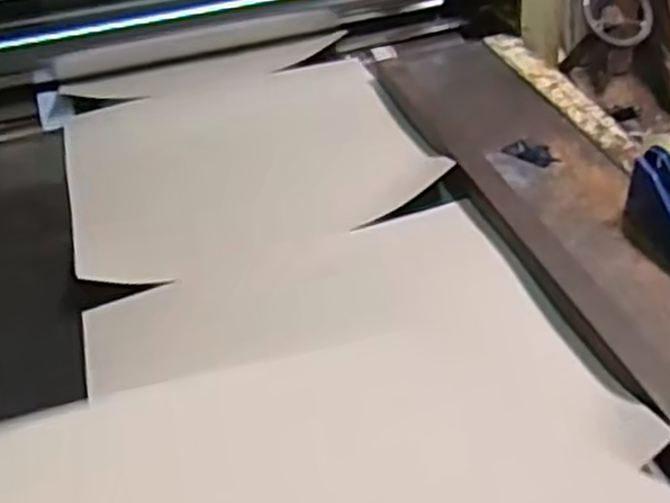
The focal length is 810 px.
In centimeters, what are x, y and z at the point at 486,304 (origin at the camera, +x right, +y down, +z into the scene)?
(15.8, 5.5, 83.9)

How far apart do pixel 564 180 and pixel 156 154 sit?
1.827 feet

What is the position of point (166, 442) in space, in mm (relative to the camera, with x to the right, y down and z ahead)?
(-138, 163, 771)

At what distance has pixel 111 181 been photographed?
1127 mm

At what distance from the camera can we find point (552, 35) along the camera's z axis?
4.538 ft

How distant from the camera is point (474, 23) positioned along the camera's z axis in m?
1.508

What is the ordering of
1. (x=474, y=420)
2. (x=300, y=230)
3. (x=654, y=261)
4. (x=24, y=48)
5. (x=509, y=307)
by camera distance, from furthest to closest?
(x=24, y=48), (x=300, y=230), (x=654, y=261), (x=509, y=307), (x=474, y=420)

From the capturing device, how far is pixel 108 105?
4.310 feet

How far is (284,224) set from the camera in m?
1.028

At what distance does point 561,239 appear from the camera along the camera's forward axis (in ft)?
2.973

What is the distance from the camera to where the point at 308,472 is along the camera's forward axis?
2.447ft

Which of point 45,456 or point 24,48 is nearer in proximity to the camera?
point 45,456

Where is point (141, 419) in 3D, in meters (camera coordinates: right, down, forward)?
(-0.162, 0.144, 0.785)

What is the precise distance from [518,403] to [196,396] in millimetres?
300

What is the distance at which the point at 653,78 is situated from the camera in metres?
2.594

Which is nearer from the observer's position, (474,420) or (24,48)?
(474,420)

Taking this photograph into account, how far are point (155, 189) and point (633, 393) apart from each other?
671 mm

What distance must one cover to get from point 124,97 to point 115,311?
1.661 ft

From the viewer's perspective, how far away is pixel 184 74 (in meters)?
1.372

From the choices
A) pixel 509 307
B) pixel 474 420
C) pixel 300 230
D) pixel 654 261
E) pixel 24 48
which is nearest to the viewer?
pixel 474 420

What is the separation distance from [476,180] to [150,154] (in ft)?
1.526

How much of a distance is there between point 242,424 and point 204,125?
1.888 ft
